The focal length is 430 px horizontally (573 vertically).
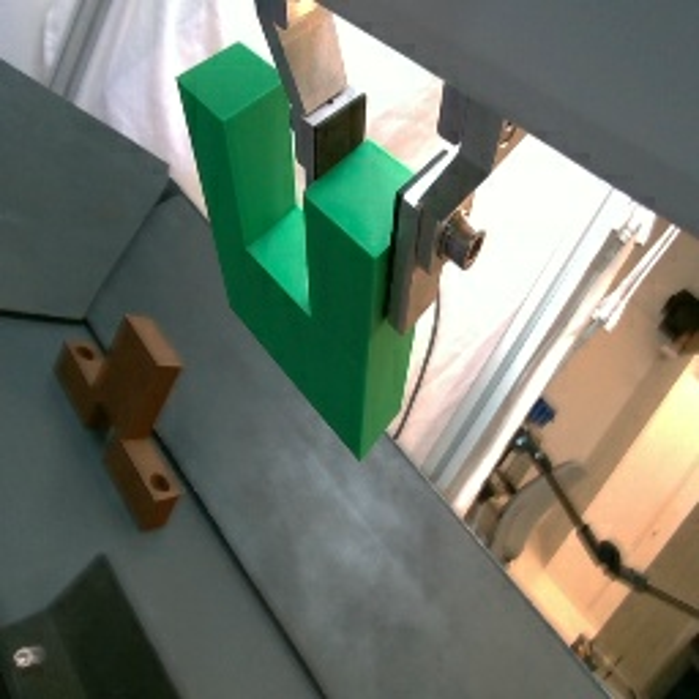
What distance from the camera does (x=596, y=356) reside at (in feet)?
14.782

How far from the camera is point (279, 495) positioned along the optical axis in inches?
18.48

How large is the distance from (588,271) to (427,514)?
276 mm

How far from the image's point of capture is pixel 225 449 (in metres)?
0.487

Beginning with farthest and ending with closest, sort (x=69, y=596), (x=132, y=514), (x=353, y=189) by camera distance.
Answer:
(x=132, y=514) → (x=69, y=596) → (x=353, y=189)

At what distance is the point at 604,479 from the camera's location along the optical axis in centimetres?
397.5

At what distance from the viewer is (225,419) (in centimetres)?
50.4

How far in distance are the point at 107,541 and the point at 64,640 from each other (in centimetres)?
8.3

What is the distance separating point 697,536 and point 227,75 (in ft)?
15.289

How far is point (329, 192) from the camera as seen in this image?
13.0cm

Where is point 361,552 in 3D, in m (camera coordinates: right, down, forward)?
(0.022, 0.159, 0.452)

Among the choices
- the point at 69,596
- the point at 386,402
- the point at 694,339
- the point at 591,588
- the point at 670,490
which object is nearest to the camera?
the point at 386,402

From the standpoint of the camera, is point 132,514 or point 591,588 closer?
point 132,514

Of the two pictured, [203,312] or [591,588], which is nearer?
[203,312]

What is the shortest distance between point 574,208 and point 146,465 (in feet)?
1.719

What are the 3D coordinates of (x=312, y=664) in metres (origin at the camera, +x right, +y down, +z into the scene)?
(-0.027, 0.222, 0.402)

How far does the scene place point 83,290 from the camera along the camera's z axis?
533 mm

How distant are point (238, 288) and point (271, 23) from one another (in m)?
0.103

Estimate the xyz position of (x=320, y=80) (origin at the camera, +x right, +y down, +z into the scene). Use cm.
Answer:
(-0.6, -5.9, 12.4)

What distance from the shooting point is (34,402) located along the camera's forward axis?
1.330 ft

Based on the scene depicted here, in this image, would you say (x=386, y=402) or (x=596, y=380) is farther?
(x=596, y=380)

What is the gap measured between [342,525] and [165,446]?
212mm

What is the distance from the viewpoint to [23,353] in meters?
0.438
